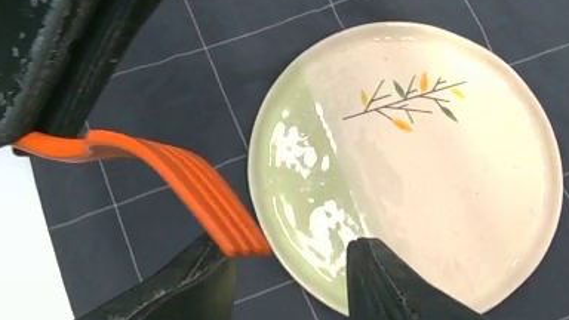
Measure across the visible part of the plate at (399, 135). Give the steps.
Actual span ≈ 21.0 cm
Edge pixels: (249, 169), (560, 166)
Span in the image = √((560 - 249)² + (169 - 166)²) = 311 px
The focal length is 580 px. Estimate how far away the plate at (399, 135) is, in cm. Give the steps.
Distance = focal length × actual span / span in the image = 580 × 21.0 / 311 = 39.2 cm
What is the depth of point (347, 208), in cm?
38.4
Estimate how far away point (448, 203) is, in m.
0.39
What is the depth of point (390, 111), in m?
0.40
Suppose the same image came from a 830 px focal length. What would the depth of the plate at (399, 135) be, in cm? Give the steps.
Distance = focal length × actual span / span in the image = 830 × 21.0 / 311 = 56.0 cm
